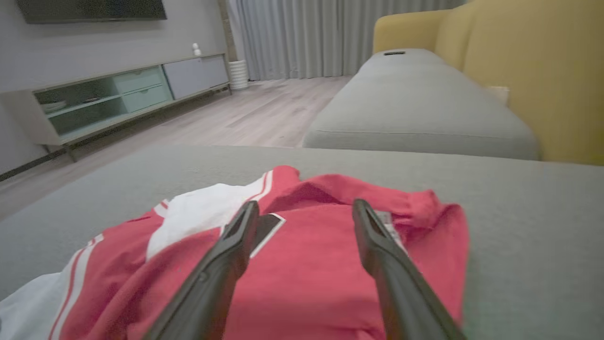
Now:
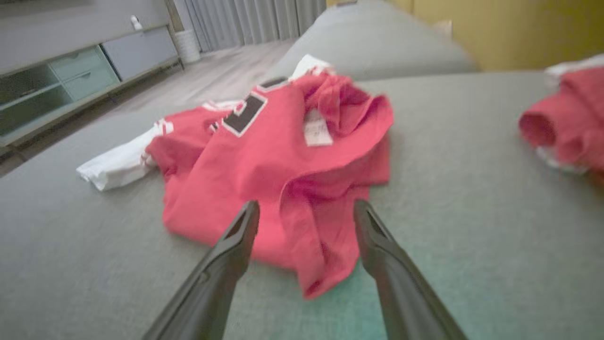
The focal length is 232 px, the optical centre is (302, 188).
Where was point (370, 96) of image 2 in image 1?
[439, 201]
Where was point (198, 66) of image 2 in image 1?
[245, 93]
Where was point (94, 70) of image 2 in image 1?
[152, 87]
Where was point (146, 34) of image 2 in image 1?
[204, 60]
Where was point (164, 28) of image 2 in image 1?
[220, 56]
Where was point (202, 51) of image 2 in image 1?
[250, 80]
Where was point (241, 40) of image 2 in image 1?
[287, 73]
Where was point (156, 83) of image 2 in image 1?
[204, 104]
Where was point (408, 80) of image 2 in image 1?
[472, 166]
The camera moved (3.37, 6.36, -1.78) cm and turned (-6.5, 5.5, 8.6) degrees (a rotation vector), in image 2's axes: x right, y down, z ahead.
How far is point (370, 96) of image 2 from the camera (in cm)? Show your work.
Same point in image 1: (439, 201)
Lens distortion: small
With the camera's turn undone = (439, 201) rotated by (6.5, -5.5, -8.6) degrees = (410, 157)
Disparity in y = 157 − 96 = 61 px
Pixels from centre = 157 − 188 = -31 px
Depth = (focal length × move down − pixels from centre × move ahead) ÷ disparity = (232 × 6.36 − (-31) × (-1.78)) ÷ 61 = (1475.52 − 55.18) ÷ 61 = 1420.34 ÷ 61 = 23.3 cm
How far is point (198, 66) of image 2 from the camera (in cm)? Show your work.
Same point in image 1: (245, 93)
Lens distortion: small
With the camera's turn undone = (245, 93) rotated by (6.5, -5.5, -8.6) degrees = (200, 69)
Disparity in y = 69 − 66 = 3 px, too small to triangulate
Depth by eye ≈ 283.1 cm
